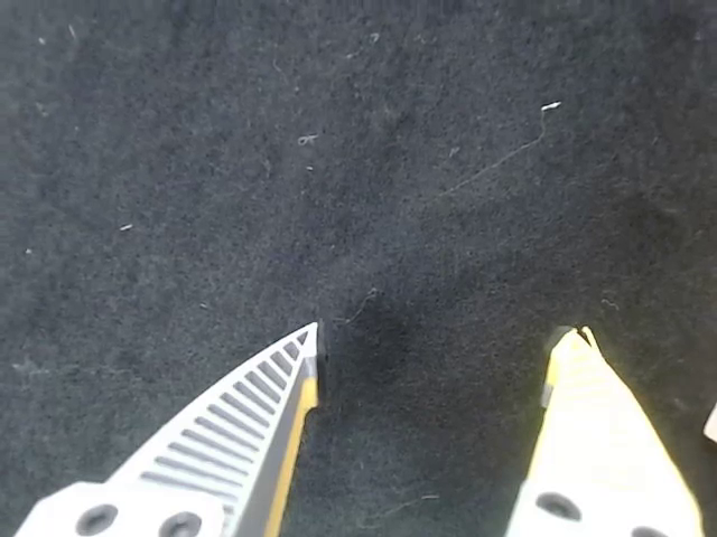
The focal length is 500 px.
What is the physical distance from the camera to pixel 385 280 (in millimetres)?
141

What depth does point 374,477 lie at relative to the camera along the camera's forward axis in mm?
145

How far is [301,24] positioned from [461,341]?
0.320 ft

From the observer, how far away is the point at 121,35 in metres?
0.140

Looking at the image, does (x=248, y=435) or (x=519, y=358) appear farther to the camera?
(x=519, y=358)

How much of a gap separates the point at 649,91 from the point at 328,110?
0.086 m

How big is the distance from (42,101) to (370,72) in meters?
0.092

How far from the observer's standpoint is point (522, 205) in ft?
0.456

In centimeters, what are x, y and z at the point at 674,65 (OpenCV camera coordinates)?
(8.5, -5.5, 13.6)

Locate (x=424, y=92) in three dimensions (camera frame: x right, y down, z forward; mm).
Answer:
(18, -49, 138)

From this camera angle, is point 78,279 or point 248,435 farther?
point 78,279

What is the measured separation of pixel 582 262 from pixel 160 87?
0.412ft

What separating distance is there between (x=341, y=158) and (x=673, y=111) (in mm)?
91

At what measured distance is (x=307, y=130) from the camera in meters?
0.140

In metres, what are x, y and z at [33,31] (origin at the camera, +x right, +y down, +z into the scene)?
(-0.090, -0.066, 0.140)

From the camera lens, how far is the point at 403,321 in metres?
0.142

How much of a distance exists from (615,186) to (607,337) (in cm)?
4.1

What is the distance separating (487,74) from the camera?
0.137m

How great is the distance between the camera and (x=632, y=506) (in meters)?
0.075

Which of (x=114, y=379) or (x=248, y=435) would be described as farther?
(x=114, y=379)

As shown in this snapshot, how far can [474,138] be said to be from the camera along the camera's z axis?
0.454 feet
